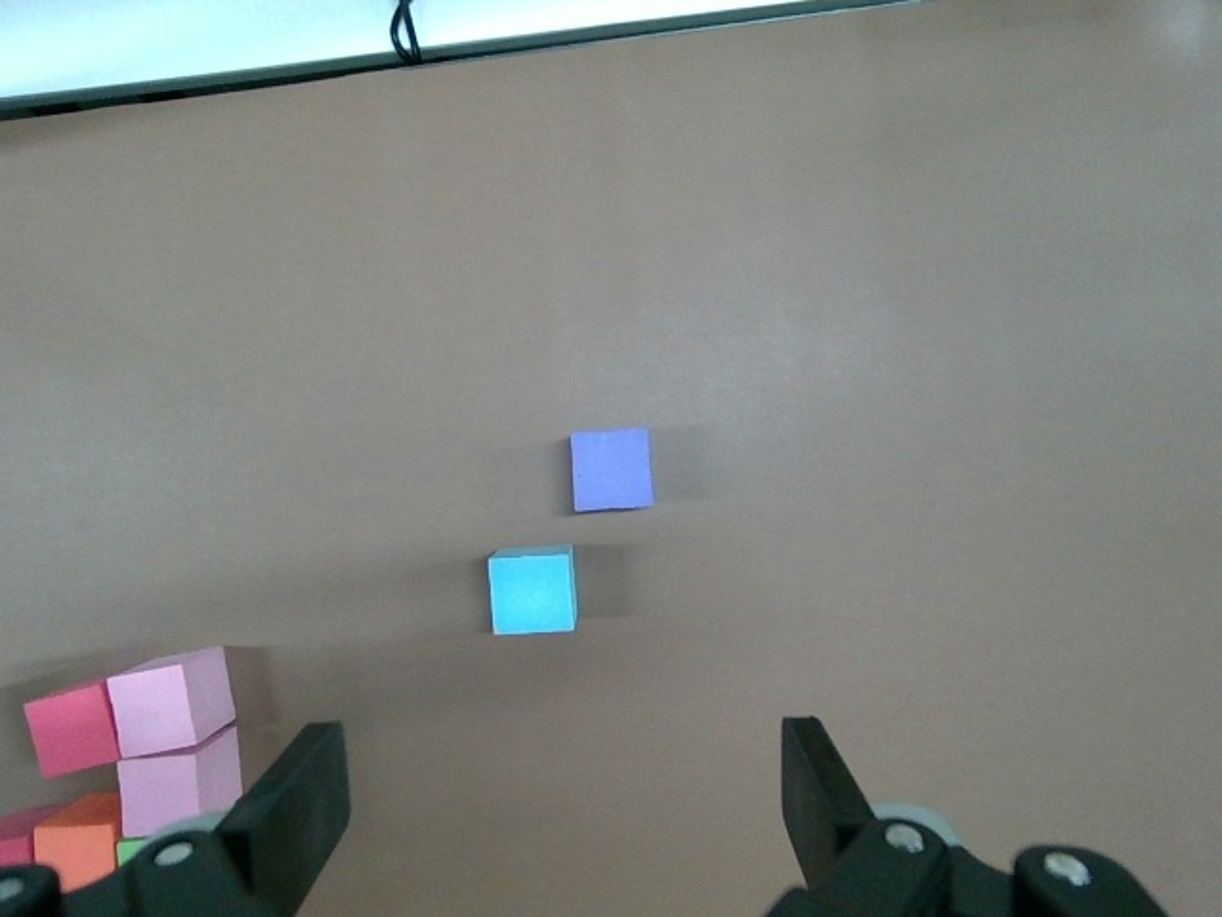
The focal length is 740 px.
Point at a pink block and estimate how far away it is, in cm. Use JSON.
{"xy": [172, 702], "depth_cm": 55.6}
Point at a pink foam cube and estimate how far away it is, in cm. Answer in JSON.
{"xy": [69, 721], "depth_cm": 55.6}
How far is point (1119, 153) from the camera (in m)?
0.61
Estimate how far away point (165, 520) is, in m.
0.61
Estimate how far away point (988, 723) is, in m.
0.61
